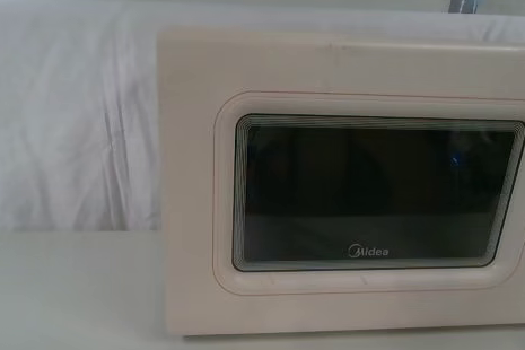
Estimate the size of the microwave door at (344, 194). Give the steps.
True size ≈ 22.9 cm
Endpoints: (234, 192), (510, 199)
Size in pixels = √((510 - 234)² + (199 - 192)²) = 276 px
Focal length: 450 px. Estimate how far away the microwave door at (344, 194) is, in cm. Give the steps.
Distance from the camera = focal length × true size / size in pixels = 450 × 22.9 / 276 = 37.3 cm
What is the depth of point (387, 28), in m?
0.637
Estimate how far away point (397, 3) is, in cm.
86.6
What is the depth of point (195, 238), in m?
0.343
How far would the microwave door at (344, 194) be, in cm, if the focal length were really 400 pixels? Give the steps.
Distance from the camera = focal length × true size / size in pixels = 400 × 22.9 / 276 = 33.2 cm
